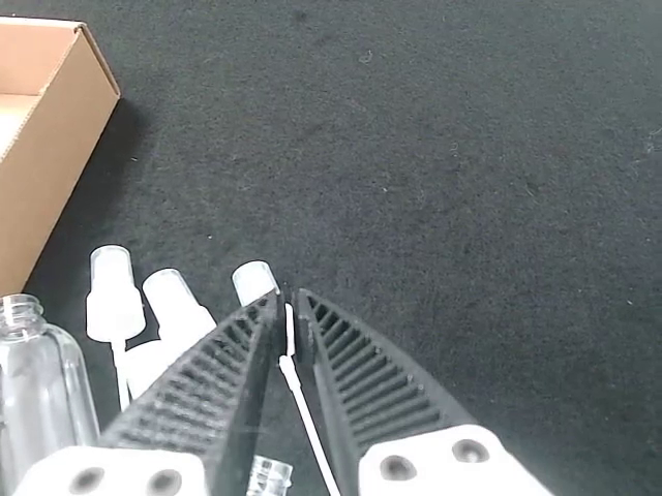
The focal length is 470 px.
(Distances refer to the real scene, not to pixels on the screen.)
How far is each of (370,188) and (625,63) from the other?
0.584ft

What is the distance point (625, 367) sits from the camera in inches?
7.55

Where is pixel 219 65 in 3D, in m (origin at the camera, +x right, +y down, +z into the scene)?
(-0.067, -0.114, 0.302)

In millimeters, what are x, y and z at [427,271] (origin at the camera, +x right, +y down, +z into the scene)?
(48, 13, 219)

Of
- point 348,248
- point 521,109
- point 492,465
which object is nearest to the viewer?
point 492,465

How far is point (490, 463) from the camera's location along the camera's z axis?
0.254ft

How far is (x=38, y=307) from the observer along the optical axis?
197mm

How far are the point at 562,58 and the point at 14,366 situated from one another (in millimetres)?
323

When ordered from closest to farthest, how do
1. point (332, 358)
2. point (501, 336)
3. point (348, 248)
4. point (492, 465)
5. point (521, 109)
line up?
point (492, 465) → point (332, 358) → point (501, 336) → point (348, 248) → point (521, 109)

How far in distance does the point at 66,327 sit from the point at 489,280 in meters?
0.20

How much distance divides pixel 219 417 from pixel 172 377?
0.02 metres

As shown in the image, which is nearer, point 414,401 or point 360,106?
point 414,401

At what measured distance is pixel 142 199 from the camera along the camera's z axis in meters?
0.25

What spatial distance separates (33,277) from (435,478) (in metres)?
0.22

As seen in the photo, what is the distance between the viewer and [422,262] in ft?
0.73

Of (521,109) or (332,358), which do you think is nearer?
(332,358)

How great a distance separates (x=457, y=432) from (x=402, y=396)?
1.4 cm

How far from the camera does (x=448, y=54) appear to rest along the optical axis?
0.29m

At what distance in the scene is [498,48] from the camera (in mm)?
294

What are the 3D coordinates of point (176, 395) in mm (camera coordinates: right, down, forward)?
(-30, 31, 95)

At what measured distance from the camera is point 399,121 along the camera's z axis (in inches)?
10.54

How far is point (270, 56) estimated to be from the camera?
0.30m
